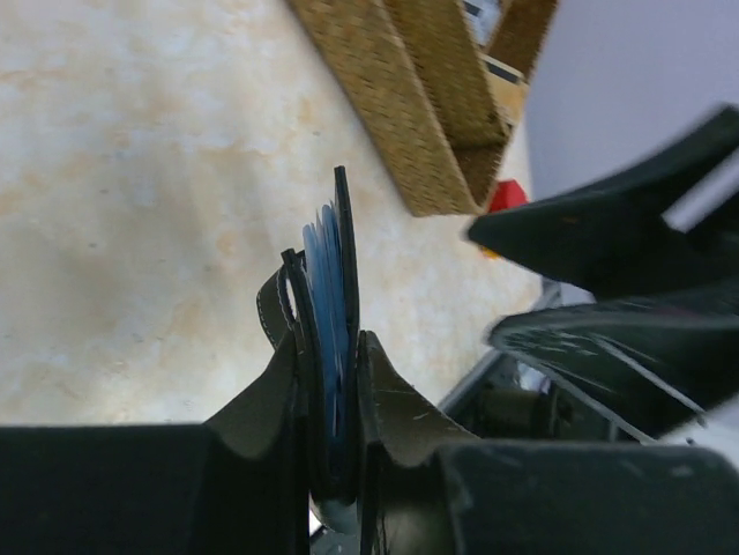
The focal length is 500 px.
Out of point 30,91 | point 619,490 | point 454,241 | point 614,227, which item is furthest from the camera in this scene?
point 454,241

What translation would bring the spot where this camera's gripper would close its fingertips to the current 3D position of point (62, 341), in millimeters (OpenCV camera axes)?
(-124, 9, 60)

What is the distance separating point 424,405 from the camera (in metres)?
0.091

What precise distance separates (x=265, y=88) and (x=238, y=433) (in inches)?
10.71

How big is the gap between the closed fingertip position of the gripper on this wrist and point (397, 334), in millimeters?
281

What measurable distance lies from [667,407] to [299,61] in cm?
28.2

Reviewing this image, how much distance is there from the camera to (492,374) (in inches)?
21.89

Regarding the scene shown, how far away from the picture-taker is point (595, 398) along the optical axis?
0.663ft

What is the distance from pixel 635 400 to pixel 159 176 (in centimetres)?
23.7

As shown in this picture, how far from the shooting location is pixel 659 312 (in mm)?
176

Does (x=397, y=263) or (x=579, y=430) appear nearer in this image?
(x=397, y=263)

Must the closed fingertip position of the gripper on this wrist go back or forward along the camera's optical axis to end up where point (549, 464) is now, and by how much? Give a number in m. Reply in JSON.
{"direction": "back", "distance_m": 0.116}

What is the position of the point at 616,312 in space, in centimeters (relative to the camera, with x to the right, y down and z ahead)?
(8.5, 1.2, 17.9)

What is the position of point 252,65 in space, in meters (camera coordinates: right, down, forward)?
(-0.071, -0.128, 0.295)

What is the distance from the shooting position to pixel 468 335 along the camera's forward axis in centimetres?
53.4

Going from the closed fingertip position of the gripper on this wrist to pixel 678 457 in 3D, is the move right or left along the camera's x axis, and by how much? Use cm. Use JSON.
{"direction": "right", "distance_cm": 3.1}

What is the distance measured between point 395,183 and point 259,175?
151mm

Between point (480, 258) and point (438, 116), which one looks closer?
point (438, 116)

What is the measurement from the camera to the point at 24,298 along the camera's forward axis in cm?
19.6

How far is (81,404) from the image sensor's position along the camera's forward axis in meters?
0.215

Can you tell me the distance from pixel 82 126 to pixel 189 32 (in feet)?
0.276

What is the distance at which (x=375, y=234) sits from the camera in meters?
0.399

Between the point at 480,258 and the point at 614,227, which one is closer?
the point at 614,227

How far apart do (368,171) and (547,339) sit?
0.238m

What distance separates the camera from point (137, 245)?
0.777ft

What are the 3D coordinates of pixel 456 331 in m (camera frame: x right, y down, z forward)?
(0.087, 0.054, 0.514)

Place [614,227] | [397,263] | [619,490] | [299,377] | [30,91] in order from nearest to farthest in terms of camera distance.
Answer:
[619,490], [299,377], [30,91], [614,227], [397,263]
